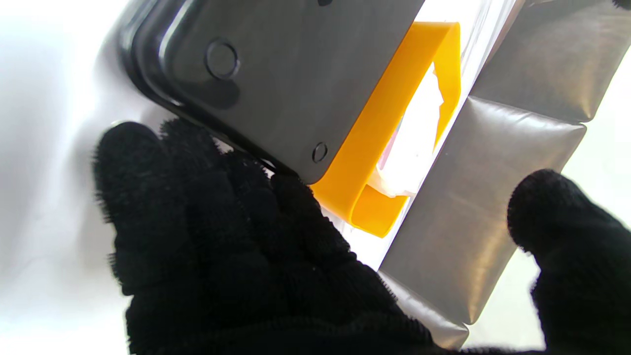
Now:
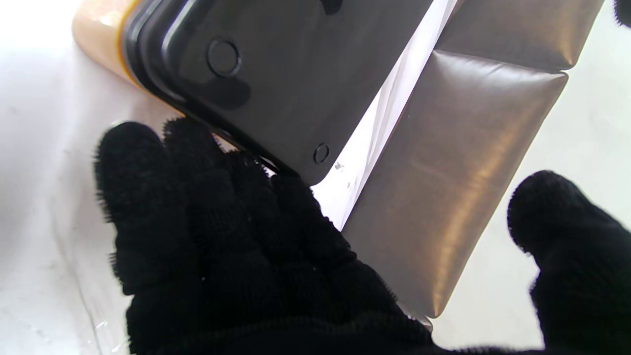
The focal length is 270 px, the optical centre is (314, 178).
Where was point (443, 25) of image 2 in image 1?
[477, 74]
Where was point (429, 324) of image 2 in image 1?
[466, 329]
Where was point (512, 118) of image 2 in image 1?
[537, 161]
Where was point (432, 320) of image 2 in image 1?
[468, 326]
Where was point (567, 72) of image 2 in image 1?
[585, 124]
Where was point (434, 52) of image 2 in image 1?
[468, 98]
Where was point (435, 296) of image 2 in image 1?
[470, 307]
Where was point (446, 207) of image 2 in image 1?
[480, 234]
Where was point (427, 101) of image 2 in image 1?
[463, 141]
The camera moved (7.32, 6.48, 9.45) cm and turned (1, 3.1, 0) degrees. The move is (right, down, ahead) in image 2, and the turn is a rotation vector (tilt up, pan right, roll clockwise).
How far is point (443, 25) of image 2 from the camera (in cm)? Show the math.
Match in image 1: (477, 74)
Lens distortion: small
Corrected for the turn = (477, 74) rotated by (-1, -3.1, 0) degrees = (457, 82)
Parallax in y = 82 - 25 = 57 px
Pixels from centre = 82 - 178 = -96 px
Depth = (focal length * move down - pixels from centre * move ahead) / parallax = (270 * 6.48 - (-96) * 9.45) / 57 = (1749.6 - (-907.2)) / 57 = 2656.8 / 57 = 46.6 cm
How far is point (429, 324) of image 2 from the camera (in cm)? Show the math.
Match in image 1: (466, 329)
Lens distortion: small
Corrected for the turn = (466, 329) rotated by (-1, -3.1, 0) degrees = (449, 331)
Parallax in x = 449 - 429 = 20 px
Pixels from centre = 449 - 314 = 135 px
Depth = (focal length * move right - pixels from centre * move ahead) / parallax = (270 * 7.32 - 135 * 9.45) / 20 = (1976.4 - 1275.75) / 20 = 700.65 / 20 = 35.0 cm
